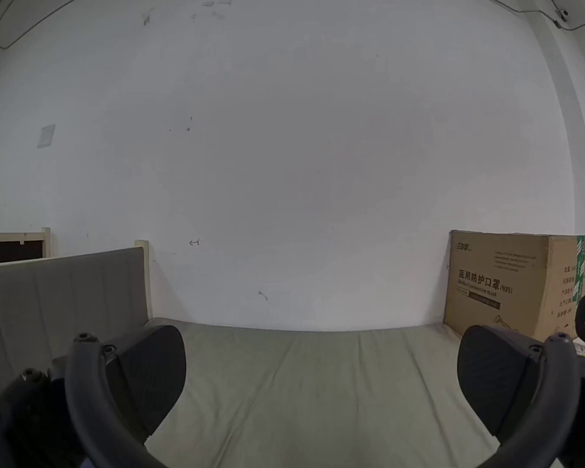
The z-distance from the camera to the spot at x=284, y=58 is 103.9 centimetres.
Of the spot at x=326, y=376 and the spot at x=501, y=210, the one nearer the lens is the spot at x=326, y=376.
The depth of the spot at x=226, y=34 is 103.9 centimetres.
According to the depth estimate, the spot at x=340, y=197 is 106.7 centimetres from the camera.
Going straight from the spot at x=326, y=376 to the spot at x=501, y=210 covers 125.8 centimetres.
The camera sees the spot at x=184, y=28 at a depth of 104.2 centimetres.
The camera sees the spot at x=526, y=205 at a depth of 101.5 centimetres.
